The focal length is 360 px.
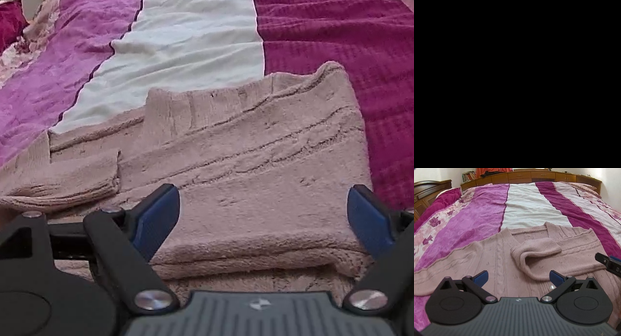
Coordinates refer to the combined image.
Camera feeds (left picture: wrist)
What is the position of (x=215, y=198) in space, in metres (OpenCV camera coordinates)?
(0.005, 0.018, 0.217)

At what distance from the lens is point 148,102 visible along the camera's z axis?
35.5 cm

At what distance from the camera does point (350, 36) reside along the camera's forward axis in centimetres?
32.0

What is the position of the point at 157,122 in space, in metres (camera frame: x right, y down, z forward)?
(-0.046, -0.041, 0.331)

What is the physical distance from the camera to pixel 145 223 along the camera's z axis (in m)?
0.110

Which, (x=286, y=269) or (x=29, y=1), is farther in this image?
(x=29, y=1)

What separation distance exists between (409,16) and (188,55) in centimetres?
26.5

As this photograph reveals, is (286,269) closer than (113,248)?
No

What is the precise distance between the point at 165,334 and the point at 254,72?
0.322 m

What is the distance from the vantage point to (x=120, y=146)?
0.335 meters

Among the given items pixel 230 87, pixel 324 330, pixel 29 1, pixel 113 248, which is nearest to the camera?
pixel 324 330

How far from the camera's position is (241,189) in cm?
21.5

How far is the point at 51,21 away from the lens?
1158mm

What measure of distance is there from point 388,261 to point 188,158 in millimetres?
202

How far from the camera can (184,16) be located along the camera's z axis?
65.1cm

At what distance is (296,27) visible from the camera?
379mm

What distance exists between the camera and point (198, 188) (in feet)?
0.751

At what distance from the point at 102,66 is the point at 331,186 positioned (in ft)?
1.670

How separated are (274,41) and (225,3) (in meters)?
0.252

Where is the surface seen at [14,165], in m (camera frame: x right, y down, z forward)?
(-0.229, 0.006, 0.390)

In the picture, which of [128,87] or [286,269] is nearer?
[286,269]

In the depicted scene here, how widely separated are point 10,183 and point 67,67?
0.427m

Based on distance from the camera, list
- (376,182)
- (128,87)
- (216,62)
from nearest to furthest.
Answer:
(376,182)
(216,62)
(128,87)
